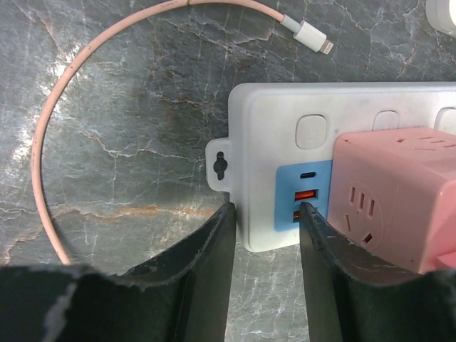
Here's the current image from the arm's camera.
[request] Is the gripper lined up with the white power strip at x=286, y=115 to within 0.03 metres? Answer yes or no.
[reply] No.
